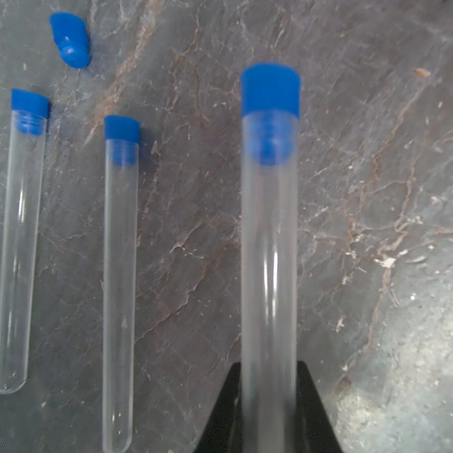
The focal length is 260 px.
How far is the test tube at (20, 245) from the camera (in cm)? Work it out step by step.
True span ≈ 16.5 cm
Edge pixels: (11, 392), (30, 92)
Span in pixels = √((30 − 11)² + (392 − 92)²) = 301 px
Depth = focal length × true span ÷ span in pixels = 260 × 16.5 ÷ 301 = 14.3 cm
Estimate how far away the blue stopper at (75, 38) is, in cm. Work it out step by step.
True span ≈ 1.6 cm
Edge pixels: (56, 43), (86, 36)
Span in pixels = √((86 − 56)² + (43 − 36)²) = 31 px
Depth = focal length × true span ÷ span in pixels = 260 × 1.6 ÷ 31 = 13.4 cm
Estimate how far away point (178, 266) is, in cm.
13.5
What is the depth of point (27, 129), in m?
0.147
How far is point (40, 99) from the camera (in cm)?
14.6
